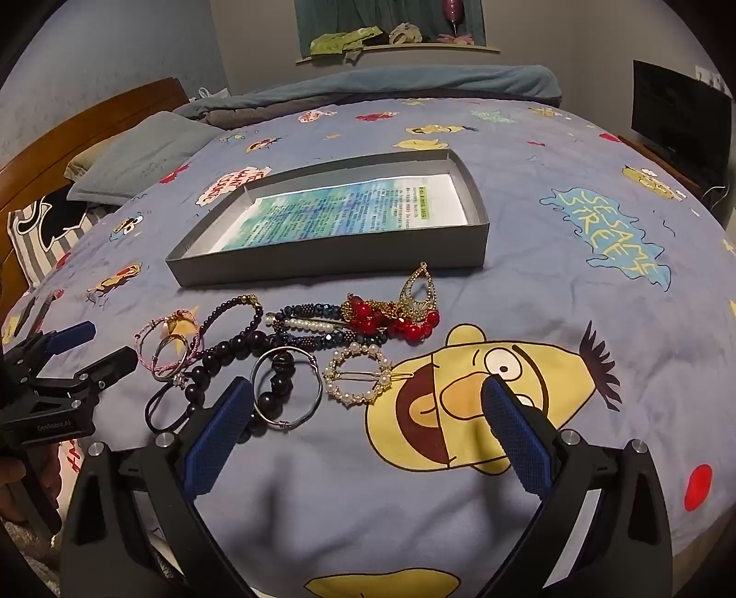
The photo places the point at (546,98) at a depth of 765 mm.
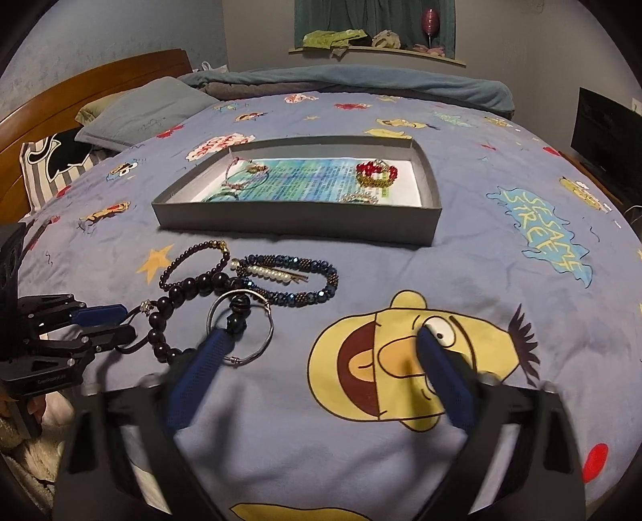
The photo places the point at (271,137) at a depth of 471 mm.
